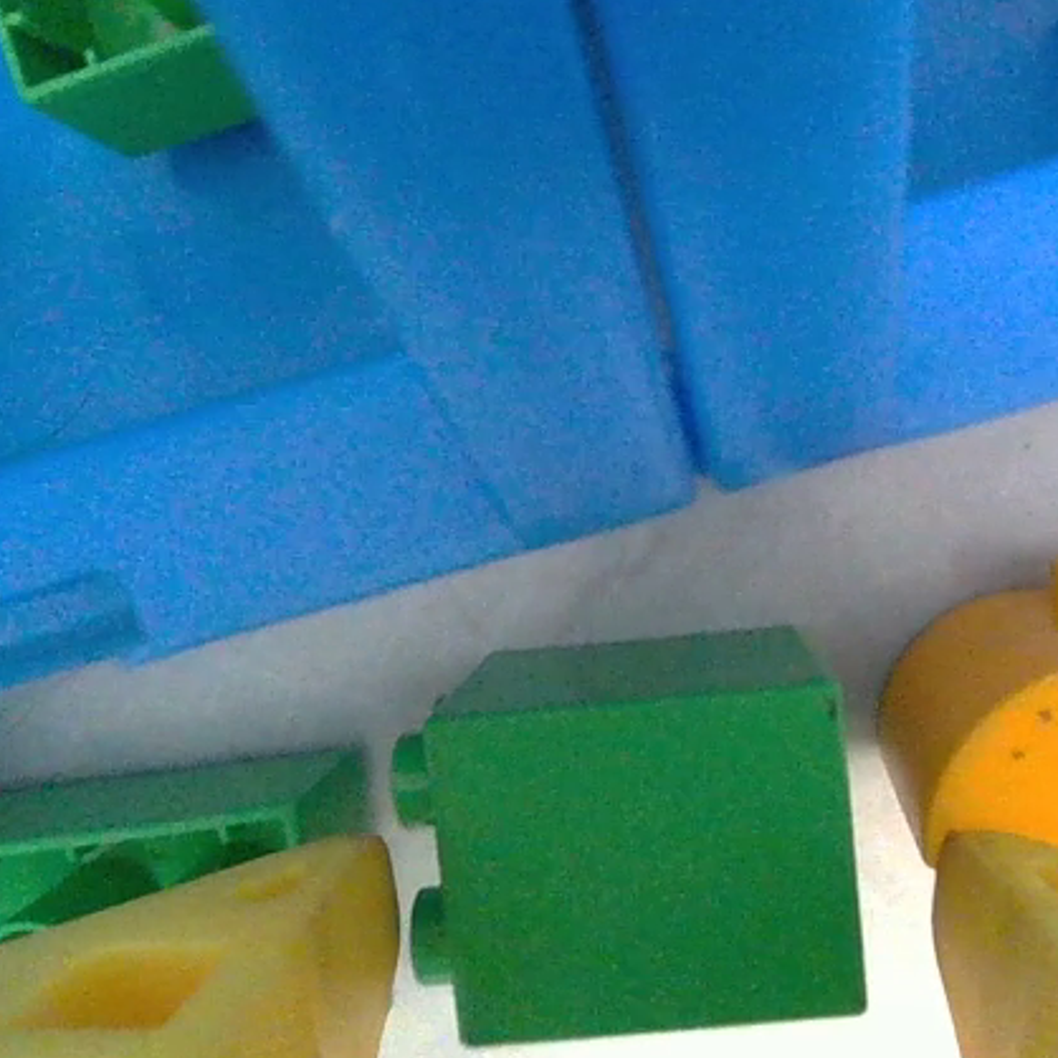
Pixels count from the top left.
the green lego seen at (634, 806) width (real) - 3.8 cm
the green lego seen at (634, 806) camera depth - 9.1 cm
